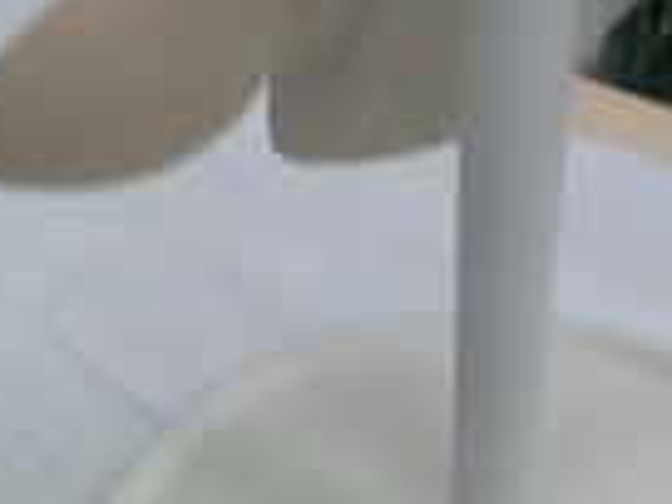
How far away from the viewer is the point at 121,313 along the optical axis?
37.2 centimetres

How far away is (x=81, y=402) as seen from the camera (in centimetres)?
33.4

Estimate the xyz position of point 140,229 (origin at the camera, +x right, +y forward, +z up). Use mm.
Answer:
(-76, 416, 8)

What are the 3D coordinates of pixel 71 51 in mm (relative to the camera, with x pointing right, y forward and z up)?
(-41, 165, 30)

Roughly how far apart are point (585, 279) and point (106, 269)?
0.561 feet

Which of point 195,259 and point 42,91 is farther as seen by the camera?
point 195,259

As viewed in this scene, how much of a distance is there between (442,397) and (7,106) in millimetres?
177

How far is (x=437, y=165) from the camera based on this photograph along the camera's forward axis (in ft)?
1.458

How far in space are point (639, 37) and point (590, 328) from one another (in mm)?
1564

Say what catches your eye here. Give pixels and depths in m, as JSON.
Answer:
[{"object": "pale spoon", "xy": [140, 32], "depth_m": 0.167}, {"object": "pole", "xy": [516, 180], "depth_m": 0.192}]

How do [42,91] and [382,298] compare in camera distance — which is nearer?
[42,91]

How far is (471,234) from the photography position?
0.201 m

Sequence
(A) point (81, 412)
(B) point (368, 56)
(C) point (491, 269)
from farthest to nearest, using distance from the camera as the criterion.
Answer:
(A) point (81, 412) → (B) point (368, 56) → (C) point (491, 269)

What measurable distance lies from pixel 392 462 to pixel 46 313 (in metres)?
0.148

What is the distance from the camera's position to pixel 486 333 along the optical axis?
0.210m

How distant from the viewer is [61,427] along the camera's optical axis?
1.065 feet

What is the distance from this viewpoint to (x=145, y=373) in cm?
34.5

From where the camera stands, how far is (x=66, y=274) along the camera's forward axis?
1.289ft
